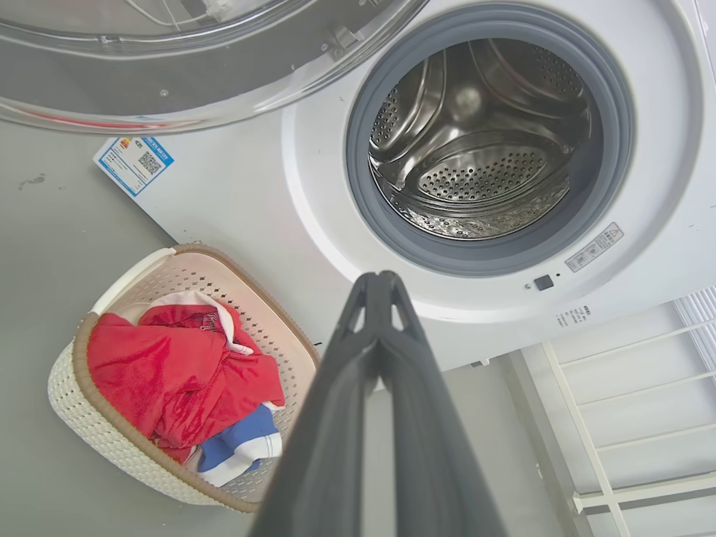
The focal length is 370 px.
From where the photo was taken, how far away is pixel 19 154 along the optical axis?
50.3 centimetres

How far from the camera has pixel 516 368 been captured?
1750 mm

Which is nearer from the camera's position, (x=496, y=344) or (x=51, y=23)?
(x=51, y=23)

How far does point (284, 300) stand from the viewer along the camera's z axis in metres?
0.628

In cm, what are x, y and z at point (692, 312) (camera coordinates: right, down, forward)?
(134.2, 18.0, 131.2)

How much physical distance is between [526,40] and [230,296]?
1.629 ft

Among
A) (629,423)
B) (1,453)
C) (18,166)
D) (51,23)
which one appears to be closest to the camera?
(51,23)

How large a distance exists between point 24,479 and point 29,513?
0.109 ft

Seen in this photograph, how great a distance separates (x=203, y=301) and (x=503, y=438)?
130.5 cm

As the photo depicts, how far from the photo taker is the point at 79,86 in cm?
24.3

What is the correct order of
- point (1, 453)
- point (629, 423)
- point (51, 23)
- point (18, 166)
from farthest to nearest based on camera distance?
1. point (629, 423)
2. point (18, 166)
3. point (1, 453)
4. point (51, 23)

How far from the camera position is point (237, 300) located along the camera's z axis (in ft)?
1.810

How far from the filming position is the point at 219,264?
1.685 ft

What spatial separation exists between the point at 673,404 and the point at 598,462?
392 millimetres

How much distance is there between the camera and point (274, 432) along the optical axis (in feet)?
1.556

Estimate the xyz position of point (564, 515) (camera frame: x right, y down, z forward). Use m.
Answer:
(0.870, 1.055, 1.458)

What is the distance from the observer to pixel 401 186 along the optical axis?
51.9 centimetres

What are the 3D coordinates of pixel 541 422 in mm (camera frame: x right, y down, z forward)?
(879, 743, 1678)

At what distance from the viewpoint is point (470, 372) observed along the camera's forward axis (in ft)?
4.578

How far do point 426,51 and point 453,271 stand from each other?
0.982 feet

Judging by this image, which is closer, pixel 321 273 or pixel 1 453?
pixel 1 453

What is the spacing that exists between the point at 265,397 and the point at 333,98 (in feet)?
1.291

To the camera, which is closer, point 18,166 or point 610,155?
point 610,155
